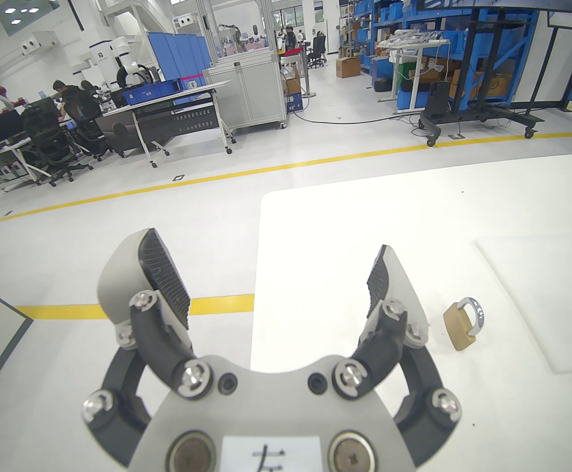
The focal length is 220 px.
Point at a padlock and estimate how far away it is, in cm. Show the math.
Pixel: (462, 324)
Edges: (456, 302), (474, 341)
Size in the image = sqrt((474 - 456)^2 + (341 - 302)^2) = 43 px
Real size: about 4.3 cm
Depth = focal length * real size / size in the image = 220 * 4.3 / 43 = 22.0 cm
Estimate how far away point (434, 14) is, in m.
2.095
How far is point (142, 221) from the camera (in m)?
1.795
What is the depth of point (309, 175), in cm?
187.9
